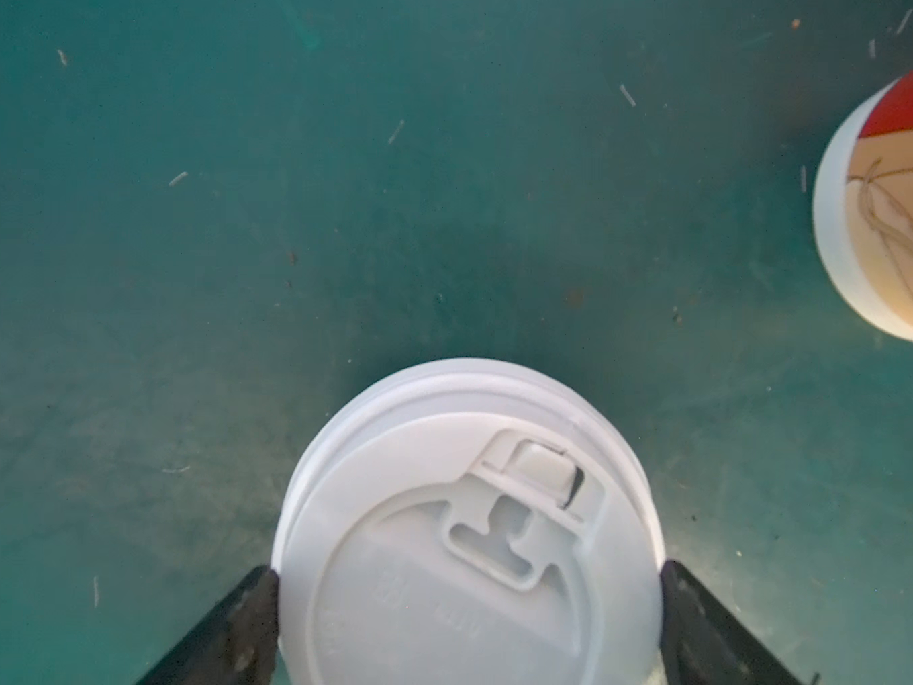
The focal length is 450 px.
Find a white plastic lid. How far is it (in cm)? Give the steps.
Location: (471, 555)
Edges: (279, 521), (658, 521)
Size in the image = 658 - 279 = 379 px
Physical size ≈ 7.9 cm
Depth = focal length * physical size / size in the image = 450 * 7.9 / 379 = 9.4 cm
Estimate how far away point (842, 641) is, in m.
0.107
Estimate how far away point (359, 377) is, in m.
0.110
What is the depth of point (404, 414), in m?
0.093
